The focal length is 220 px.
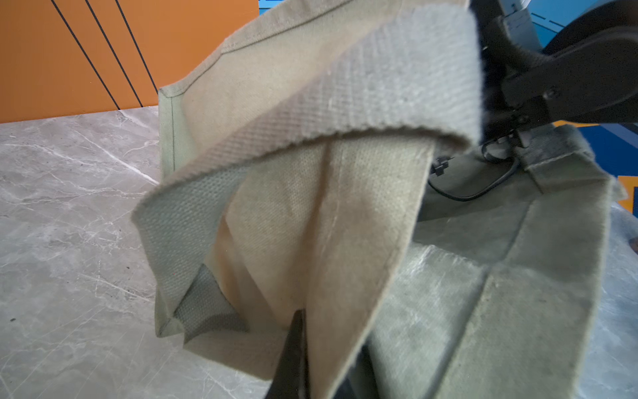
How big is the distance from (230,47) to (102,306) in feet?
0.916

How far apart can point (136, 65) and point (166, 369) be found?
427 millimetres

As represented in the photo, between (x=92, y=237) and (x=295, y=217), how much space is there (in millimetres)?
329

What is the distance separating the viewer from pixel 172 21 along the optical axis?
0.353m

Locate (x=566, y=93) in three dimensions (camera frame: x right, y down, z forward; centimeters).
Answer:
(14.8, -5.5, 12.9)

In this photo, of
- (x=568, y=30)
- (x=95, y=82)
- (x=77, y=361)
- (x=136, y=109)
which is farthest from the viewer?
(x=136, y=109)

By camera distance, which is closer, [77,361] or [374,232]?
[374,232]

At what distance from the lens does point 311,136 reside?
6.2 centimetres

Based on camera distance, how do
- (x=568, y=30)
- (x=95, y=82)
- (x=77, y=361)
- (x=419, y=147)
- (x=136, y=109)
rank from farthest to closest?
(x=136, y=109) > (x=95, y=82) > (x=77, y=361) > (x=568, y=30) > (x=419, y=147)

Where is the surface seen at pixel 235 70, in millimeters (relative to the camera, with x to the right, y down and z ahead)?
(-46, -71, 135)

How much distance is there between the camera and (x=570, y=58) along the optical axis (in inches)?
5.04

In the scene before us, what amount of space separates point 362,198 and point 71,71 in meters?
0.522

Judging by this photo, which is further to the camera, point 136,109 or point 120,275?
point 136,109

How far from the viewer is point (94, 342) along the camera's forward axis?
219mm

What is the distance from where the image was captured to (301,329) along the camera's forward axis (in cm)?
7.7

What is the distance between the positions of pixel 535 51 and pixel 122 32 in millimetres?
503

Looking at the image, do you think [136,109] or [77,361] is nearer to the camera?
[77,361]

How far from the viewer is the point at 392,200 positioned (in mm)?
61

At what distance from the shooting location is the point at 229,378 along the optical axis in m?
0.213

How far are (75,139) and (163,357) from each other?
1.205 ft

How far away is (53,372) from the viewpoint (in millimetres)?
204

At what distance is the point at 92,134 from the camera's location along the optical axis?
1.226ft

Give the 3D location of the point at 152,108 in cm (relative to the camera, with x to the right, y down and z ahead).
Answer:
(-30.5, -15.6, 42.6)
